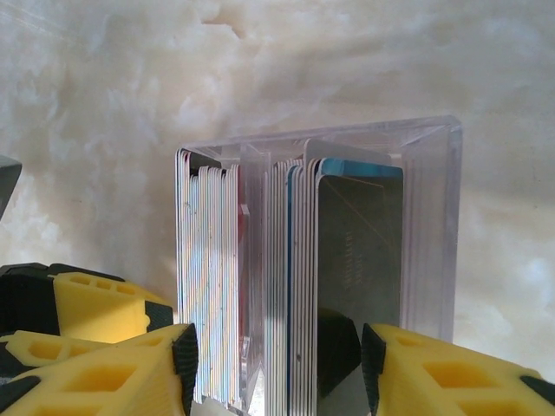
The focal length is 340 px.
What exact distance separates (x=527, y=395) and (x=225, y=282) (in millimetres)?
83

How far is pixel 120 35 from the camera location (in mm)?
207

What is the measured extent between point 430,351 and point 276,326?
1.60 inches

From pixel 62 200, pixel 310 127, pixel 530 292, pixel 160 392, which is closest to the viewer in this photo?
pixel 160 392

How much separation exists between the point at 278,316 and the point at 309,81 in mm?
113

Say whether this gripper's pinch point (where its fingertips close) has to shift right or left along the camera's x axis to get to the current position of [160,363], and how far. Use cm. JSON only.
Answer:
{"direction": "left", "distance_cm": 2.4}

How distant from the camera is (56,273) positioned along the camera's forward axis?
0.586 feet

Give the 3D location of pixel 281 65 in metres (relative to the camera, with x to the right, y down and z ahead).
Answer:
(0.002, -0.071, 0.166)

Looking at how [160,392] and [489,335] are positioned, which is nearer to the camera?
[160,392]

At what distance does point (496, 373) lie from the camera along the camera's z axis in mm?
63

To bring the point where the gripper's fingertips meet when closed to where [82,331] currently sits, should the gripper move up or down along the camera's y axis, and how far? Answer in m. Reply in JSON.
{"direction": "down", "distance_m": 0.028}

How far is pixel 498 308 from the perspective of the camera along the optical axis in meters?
0.134

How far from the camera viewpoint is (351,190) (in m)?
0.096

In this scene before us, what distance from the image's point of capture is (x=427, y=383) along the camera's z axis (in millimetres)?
60

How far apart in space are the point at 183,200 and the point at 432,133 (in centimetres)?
10.3

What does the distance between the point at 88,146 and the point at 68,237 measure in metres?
0.067

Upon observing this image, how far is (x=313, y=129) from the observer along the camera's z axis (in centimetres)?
16.1

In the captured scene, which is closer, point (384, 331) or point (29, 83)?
point (384, 331)

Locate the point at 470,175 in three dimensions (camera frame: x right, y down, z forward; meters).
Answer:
(0.077, -0.015, 0.135)

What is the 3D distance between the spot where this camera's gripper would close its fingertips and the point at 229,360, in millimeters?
32

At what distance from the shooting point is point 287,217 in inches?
3.61

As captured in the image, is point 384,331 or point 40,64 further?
point 40,64

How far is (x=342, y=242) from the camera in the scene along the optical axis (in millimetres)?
95

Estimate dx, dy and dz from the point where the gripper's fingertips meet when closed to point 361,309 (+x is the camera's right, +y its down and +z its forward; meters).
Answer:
(0.025, -0.006, 0.010)

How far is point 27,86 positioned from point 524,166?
1.022 ft

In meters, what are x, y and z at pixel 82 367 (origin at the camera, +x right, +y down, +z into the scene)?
(-0.039, 0.031, 0.068)

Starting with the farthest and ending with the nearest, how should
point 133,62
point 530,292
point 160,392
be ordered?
point 133,62
point 530,292
point 160,392
